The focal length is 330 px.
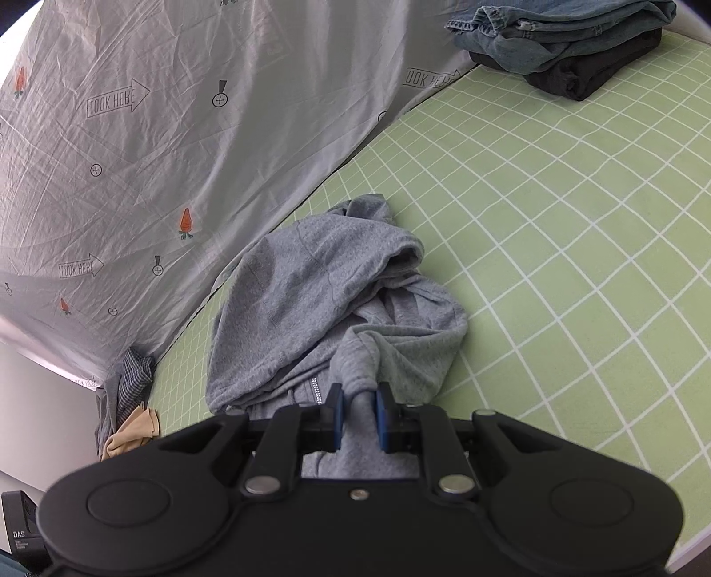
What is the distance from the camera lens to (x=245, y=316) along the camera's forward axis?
38.6 centimetres

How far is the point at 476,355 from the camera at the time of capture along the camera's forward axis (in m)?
0.240

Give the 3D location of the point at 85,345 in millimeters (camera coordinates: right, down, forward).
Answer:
(-841, 112, 736)

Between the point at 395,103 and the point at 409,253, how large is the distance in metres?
0.402

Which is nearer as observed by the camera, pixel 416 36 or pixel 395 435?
pixel 395 435

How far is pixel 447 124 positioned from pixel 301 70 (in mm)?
276

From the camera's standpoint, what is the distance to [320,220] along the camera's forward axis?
35.0 centimetres

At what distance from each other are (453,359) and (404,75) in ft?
1.679

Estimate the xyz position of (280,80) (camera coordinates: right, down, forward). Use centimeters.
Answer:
(-14.4, -40.0, 46.8)

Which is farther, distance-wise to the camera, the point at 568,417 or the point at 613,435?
the point at 568,417

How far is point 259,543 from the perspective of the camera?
0.041 m

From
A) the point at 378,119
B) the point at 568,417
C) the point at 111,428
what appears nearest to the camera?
the point at 568,417

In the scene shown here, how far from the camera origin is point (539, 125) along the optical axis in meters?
0.309

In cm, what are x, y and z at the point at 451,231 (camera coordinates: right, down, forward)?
(9.0, -7.8, 32.1)

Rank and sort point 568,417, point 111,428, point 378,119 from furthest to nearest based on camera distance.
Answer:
point 111,428, point 378,119, point 568,417

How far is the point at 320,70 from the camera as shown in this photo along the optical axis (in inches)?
18.55

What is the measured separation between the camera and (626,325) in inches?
6.68

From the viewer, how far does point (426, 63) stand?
472 mm

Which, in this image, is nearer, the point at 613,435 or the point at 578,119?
the point at 613,435

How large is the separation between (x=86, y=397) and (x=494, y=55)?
127.2cm

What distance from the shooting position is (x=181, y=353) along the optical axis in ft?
2.183

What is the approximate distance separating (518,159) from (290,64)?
16.55 inches

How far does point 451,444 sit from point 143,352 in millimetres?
956
